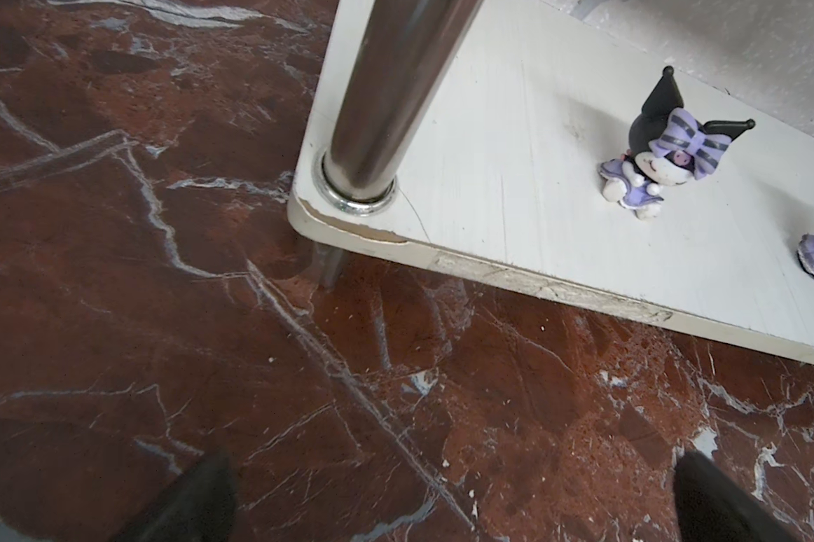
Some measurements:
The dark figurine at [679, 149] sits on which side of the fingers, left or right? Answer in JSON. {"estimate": "right"}
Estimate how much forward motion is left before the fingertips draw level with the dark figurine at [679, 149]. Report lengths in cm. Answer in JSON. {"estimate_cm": 13.0}
